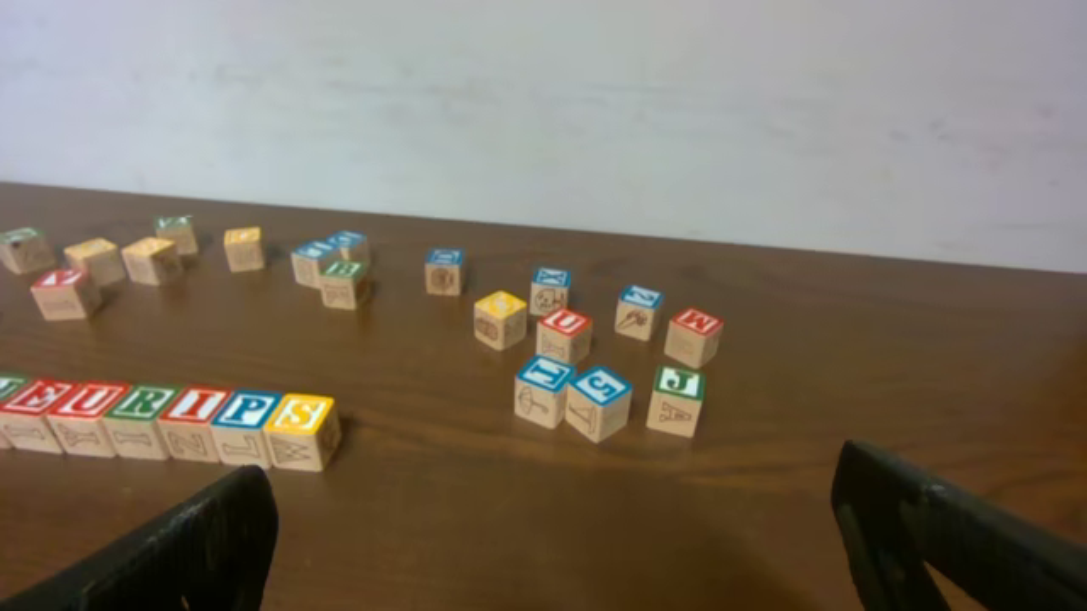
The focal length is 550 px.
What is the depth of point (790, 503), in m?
0.309
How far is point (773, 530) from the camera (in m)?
0.293
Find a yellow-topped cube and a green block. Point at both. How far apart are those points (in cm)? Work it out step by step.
Yellow-topped cube: at (500, 308), depth ~ 41.5 cm
Green block: at (681, 382), depth ~ 34.8 cm
Difference in the image plane ~ 12.8 cm
Depth difference = 41.5 - 34.8 = 6.7 cm
Total distance = sqrt(difference in the image plane**2 + depth difference**2) = sqrt(12.8**2 + 6.7**2) = 14.4 cm
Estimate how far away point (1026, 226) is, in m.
0.579
